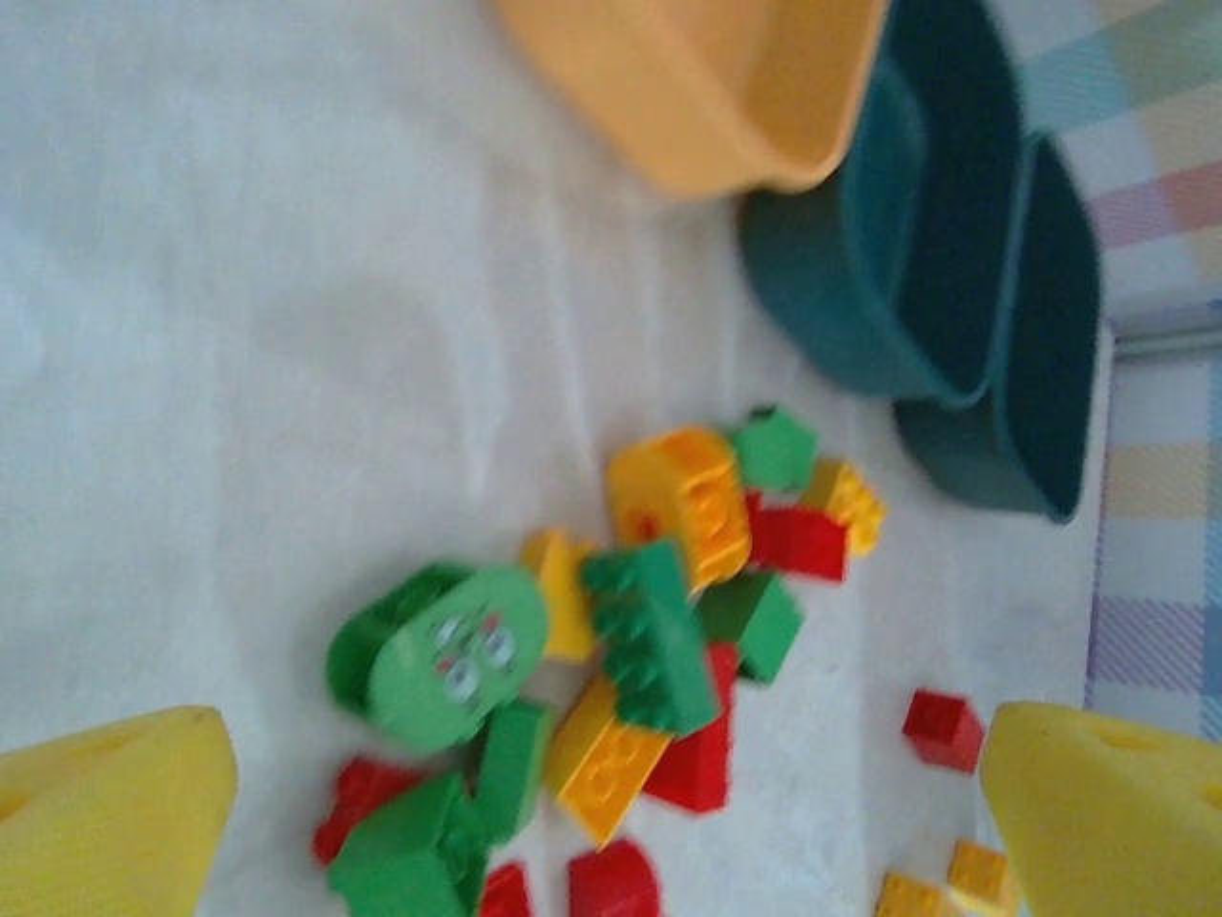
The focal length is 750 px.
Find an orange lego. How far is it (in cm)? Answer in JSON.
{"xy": [673, 486], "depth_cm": 26.7}
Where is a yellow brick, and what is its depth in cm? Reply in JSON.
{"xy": [554, 558], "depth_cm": 26.1}
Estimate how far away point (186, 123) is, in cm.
20.1
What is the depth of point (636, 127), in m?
0.280
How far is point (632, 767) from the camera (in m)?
0.276
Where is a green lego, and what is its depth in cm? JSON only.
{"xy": [413, 858], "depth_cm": 18.9}
